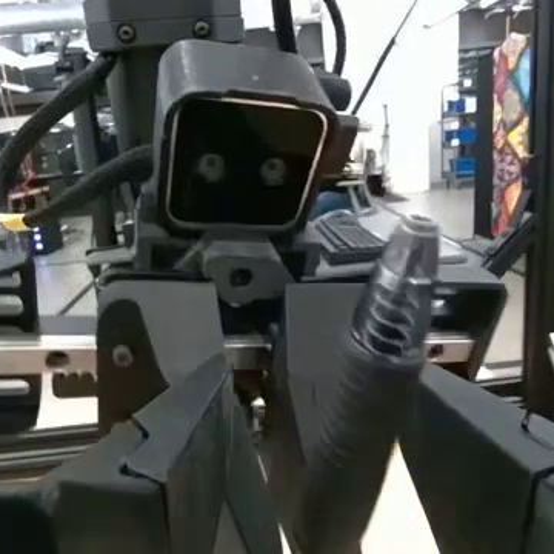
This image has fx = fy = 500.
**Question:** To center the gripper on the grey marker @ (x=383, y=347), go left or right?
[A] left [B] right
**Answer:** [B] right

